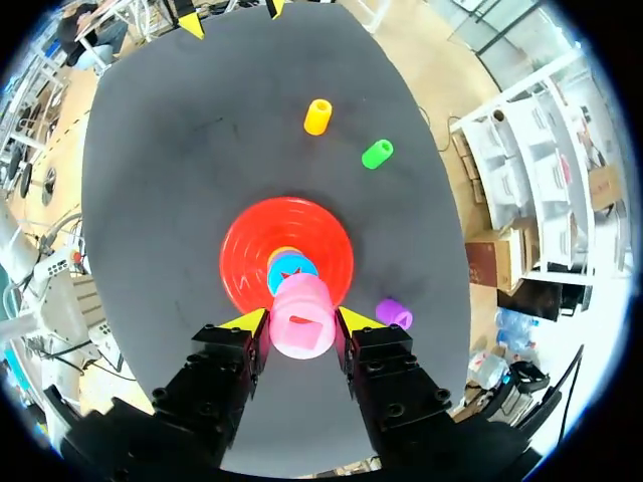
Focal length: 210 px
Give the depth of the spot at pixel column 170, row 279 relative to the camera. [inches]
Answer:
10.0 inches
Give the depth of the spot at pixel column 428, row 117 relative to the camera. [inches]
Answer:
44.1 inches
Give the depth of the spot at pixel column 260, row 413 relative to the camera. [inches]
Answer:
10.4 inches
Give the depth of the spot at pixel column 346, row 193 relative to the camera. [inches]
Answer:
11.3 inches
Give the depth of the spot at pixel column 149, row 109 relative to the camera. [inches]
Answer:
9.7 inches
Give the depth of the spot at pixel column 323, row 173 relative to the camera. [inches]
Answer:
11.1 inches
